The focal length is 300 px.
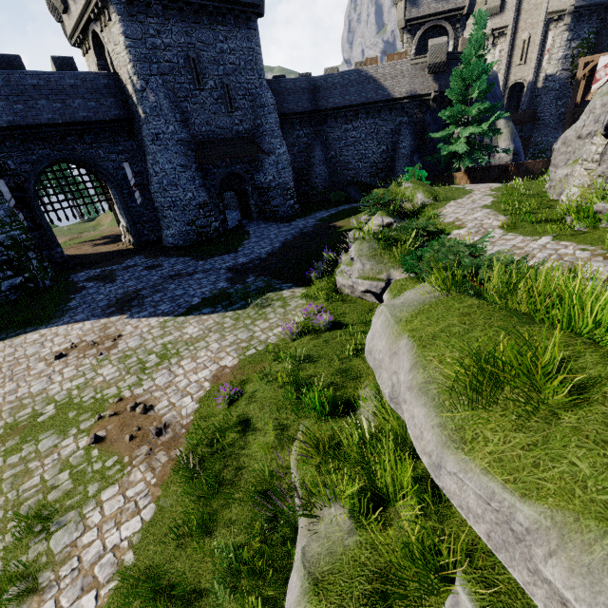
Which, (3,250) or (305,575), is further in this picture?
(3,250)

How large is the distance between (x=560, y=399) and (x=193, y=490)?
603 cm

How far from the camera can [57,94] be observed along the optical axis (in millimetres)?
18281

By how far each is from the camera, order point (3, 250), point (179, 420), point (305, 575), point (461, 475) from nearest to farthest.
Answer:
point (461, 475) → point (305, 575) → point (179, 420) → point (3, 250)

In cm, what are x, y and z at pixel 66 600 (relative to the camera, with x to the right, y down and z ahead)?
(-355, 445, 456)

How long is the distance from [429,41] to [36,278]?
32365mm

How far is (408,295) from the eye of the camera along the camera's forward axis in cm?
536

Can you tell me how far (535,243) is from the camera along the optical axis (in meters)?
8.27

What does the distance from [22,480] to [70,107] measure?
2188 cm

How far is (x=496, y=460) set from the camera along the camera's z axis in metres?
2.32

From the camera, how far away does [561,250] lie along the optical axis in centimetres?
762

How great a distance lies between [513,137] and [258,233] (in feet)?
76.8

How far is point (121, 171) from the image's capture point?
71.9 feet

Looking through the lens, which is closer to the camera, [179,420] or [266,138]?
[179,420]

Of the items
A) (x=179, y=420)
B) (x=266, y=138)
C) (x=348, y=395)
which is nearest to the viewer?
(x=348, y=395)

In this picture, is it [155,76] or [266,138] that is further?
[266,138]

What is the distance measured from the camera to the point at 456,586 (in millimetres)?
2855

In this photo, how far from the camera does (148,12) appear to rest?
17.8 metres

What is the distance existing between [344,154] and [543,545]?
107 ft

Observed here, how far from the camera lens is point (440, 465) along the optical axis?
266 cm

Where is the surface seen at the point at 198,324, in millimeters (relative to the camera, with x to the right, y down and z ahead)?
(-3928, 757, 11273)

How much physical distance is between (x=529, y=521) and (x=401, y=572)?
173 centimetres

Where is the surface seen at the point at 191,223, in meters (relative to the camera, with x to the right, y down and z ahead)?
(-8.17, -5.83, 22.06)
